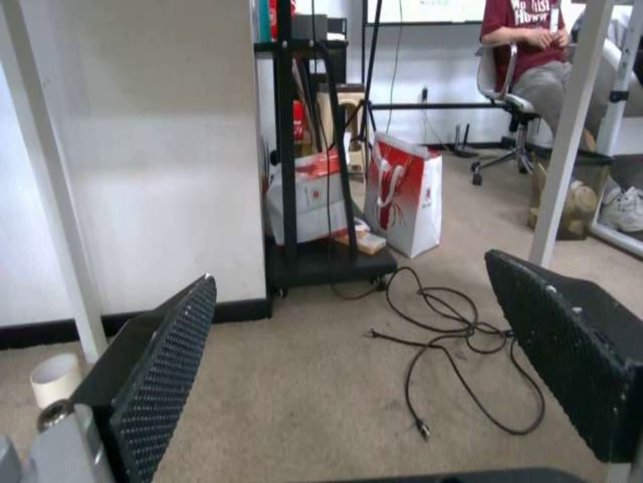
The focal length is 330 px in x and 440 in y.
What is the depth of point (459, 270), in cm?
117.6
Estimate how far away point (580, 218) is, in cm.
140.6
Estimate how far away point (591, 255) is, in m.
1.292
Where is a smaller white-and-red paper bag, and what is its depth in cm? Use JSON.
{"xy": [409, 195], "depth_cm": 120.1}
